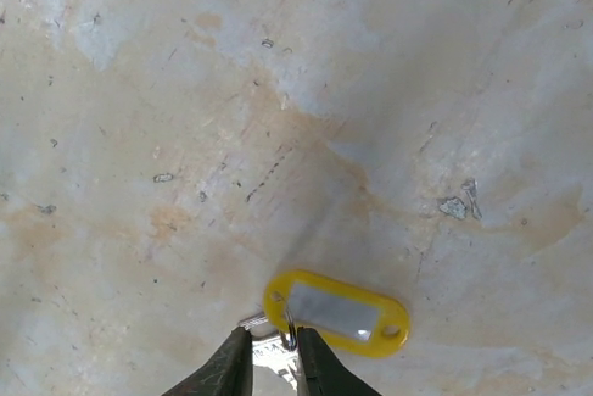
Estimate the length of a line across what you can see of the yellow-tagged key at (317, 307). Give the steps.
Real size ≈ 4.9 cm
Opposite edges: (264, 292), (407, 334)
Size in pixels = sqrt((407 - 264)^2 + (334 - 292)^2) = 149 px
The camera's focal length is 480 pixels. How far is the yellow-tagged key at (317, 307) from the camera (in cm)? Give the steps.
Depth = focal length * real size / size in pixels = 480 * 4.9 / 149 = 15.8 cm
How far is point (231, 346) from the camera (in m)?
0.122
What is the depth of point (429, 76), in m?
0.121
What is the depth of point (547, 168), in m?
0.128
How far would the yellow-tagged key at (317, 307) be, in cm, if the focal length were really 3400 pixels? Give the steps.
Depth = focal length * real size / size in pixels = 3400 * 4.9 / 149 = 111.8 cm
